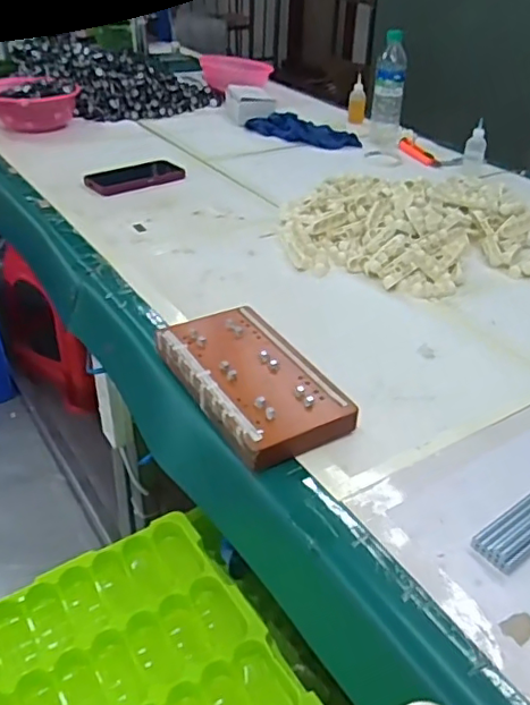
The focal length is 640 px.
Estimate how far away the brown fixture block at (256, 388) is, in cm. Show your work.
Edges: (198, 317), (311, 451)
Actual size ≈ 17.9 cm
Apparent size = √((311 - 198)² + (451 - 317)²) = 175 px
Distance = focal length × actual size / apparent size = 640 × 17.9 / 175 = 65.5 cm
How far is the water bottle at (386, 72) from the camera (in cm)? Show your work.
Edges: (395, 29), (384, 126)
Actual size ≈ 21.3 cm
Apparent size = √((395 - 384)² + (126 - 29)²) = 98 px
Distance = focal length × actual size / apparent size = 640 × 21.3 / 98 = 139.1 cm
